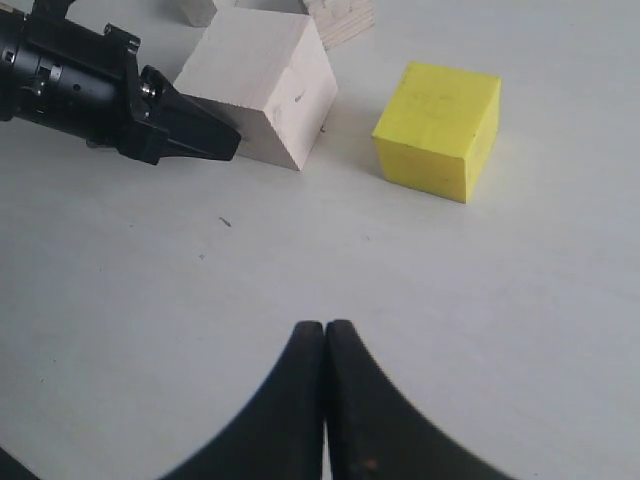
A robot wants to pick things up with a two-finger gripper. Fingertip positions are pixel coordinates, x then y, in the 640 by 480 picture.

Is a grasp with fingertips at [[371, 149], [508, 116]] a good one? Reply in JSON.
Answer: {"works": true}

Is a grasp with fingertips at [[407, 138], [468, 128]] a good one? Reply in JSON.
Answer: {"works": false, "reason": "too_narrow"}

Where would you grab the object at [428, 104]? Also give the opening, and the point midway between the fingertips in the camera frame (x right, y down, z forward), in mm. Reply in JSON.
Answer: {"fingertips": [[371, 151], [510, 122]], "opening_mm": 90, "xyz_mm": [80, -56, 329]}

